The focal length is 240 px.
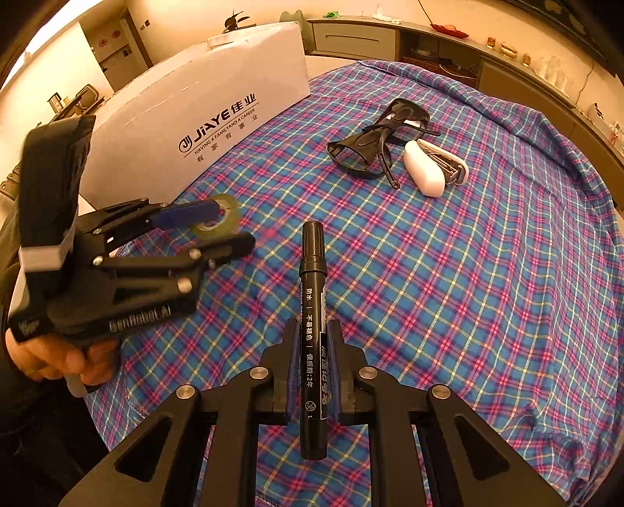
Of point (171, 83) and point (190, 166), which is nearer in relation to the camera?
point (171, 83)

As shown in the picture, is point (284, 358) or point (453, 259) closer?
point (284, 358)

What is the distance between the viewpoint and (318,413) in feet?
0.296

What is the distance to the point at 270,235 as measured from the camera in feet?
0.602

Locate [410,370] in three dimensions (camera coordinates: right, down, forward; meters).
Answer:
(0.061, 0.066, 0.129)

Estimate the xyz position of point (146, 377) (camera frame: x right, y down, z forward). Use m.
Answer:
(-0.133, 0.092, 0.145)

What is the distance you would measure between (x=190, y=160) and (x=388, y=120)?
202 mm

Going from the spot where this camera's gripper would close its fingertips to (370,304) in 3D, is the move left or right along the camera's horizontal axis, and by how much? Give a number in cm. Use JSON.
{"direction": "right", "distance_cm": 3.7}

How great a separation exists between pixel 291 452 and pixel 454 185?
0.808ft

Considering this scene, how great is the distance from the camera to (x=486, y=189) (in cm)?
17.6

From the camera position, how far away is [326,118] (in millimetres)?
246

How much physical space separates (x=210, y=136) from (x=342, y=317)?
0.213 metres

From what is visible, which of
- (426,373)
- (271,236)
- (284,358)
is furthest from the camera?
(271,236)

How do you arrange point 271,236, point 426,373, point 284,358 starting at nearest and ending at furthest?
point 284,358, point 426,373, point 271,236

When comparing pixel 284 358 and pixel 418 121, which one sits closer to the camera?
pixel 284 358

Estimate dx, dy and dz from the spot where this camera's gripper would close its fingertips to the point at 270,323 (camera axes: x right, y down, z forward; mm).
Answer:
(-28, 2, 25)

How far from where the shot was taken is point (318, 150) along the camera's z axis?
0.220m

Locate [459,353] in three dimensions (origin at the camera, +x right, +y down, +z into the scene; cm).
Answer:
(9.7, 5.8, 12.8)

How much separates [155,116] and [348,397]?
0.235 meters

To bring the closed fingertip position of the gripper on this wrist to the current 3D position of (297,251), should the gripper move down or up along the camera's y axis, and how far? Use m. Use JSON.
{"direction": "up", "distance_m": 0.046}

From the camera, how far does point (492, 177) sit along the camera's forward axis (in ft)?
0.597

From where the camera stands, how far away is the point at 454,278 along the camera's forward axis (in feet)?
0.489

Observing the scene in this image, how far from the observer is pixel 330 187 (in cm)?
19.7

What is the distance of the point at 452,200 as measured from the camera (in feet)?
0.577

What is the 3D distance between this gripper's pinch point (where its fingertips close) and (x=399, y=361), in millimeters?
59

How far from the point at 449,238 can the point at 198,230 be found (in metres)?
0.196

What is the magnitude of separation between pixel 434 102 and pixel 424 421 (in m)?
0.370
